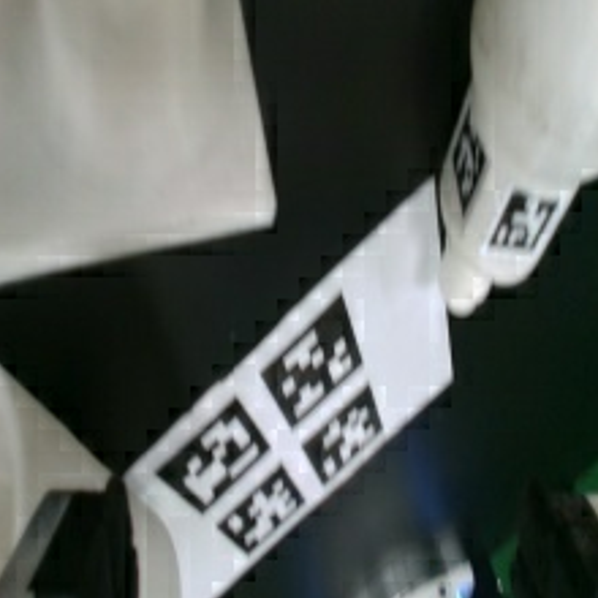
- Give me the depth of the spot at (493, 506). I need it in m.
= 0.501
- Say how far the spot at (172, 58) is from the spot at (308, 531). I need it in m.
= 0.277
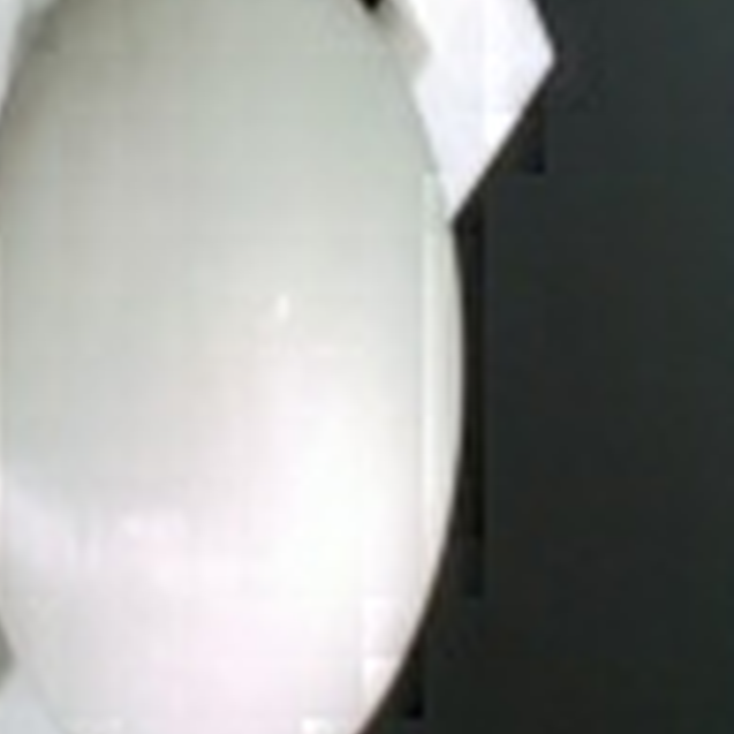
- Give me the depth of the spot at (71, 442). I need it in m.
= 0.123
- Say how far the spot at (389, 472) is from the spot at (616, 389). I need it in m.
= 0.194
